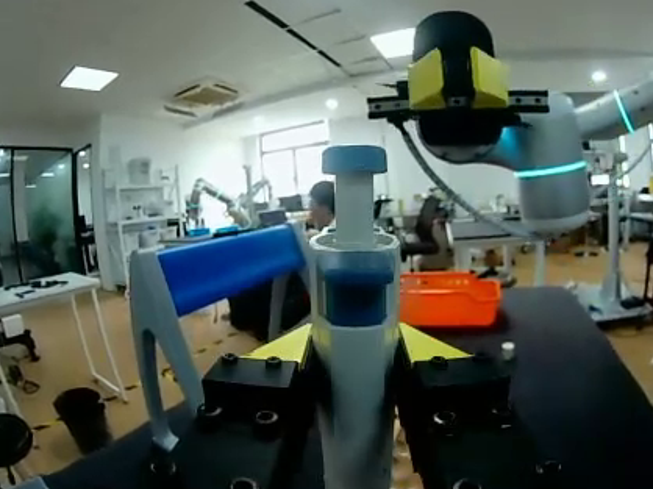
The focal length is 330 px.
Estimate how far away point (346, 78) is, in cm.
420.4
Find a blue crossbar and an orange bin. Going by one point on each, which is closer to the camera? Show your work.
Blue crossbar: at (210, 272), depth ≈ 33.2 cm
Orange bin: at (436, 297), depth ≈ 67.8 cm
Comparison: 33.2 < 67.8
Answer: blue crossbar
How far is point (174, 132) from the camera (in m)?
4.971
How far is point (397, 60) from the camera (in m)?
3.765
